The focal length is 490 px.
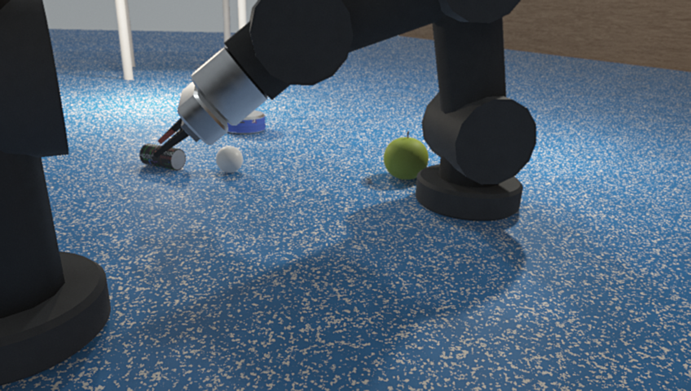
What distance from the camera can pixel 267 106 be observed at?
49.16 inches

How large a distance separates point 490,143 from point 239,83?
0.291m

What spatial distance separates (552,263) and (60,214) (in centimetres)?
54.9

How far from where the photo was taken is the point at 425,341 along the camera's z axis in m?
0.372

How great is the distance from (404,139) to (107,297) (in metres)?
0.458

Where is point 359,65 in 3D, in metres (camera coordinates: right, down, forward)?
(0.067, -0.609, 2.289)

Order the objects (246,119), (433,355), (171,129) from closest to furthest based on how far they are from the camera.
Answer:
(433,355)
(171,129)
(246,119)

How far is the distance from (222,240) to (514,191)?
0.351m

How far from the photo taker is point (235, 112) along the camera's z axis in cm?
52.6

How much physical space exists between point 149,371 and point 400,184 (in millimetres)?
457

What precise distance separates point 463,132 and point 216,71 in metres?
0.279

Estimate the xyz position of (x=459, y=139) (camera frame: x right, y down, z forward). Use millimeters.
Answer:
(130, -64, 558)

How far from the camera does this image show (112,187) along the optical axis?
658 millimetres

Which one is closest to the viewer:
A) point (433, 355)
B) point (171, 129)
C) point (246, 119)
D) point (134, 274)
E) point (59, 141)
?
point (59, 141)

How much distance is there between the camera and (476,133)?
55.9 centimetres

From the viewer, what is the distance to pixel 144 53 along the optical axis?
248.3 centimetres

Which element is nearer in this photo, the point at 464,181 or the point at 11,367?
the point at 11,367

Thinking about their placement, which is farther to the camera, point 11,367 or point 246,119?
point 246,119

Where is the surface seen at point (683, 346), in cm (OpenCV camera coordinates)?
(26.1, 11.7, 37.7)

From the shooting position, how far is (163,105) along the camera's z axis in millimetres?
1210

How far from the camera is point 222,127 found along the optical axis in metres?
0.494

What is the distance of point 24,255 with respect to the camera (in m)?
0.323
